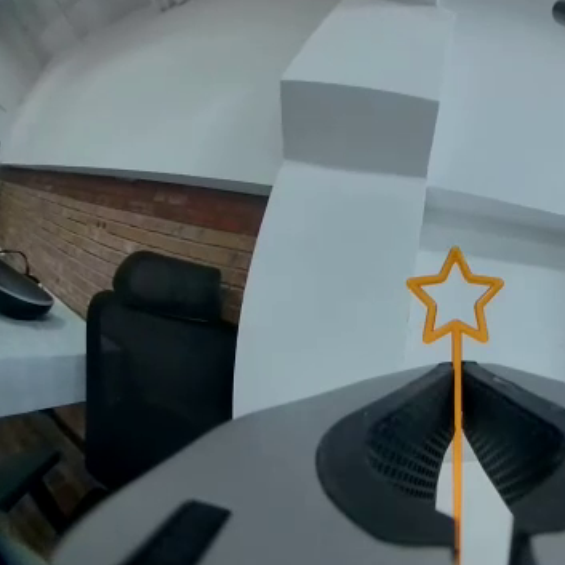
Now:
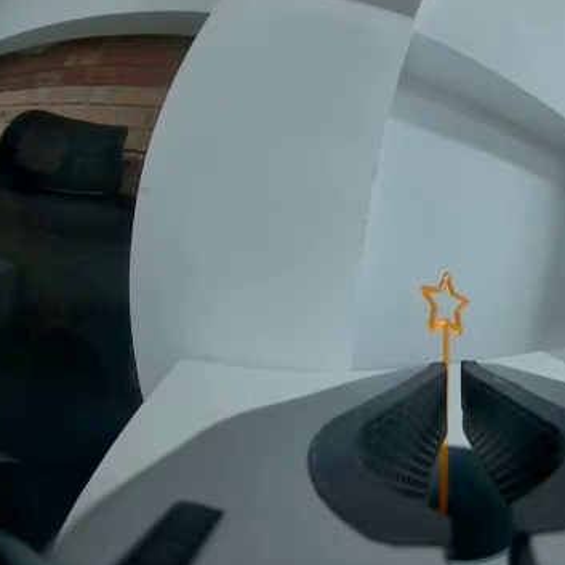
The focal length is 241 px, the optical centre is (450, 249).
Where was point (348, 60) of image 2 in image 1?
[378, 229]
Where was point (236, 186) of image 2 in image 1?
[310, 333]
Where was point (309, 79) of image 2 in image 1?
[353, 250]
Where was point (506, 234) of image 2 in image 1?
[537, 334]
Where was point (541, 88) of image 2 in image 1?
[551, 199]
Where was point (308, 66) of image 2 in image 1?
[350, 240]
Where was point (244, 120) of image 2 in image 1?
[310, 286]
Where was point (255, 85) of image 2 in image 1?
[315, 258]
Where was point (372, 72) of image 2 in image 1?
[398, 237]
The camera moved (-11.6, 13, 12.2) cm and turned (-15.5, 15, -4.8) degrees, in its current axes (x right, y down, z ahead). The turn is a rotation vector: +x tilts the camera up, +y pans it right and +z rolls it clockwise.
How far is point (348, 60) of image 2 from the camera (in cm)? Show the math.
In image 1: (378, 229)
Lens distortion: too large to triangulate
Depth by eye ≈ 34.8 cm
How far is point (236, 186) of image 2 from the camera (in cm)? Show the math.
In image 1: (310, 333)
Lens distortion: too large to triangulate
Depth by eye ≈ 28.9 cm
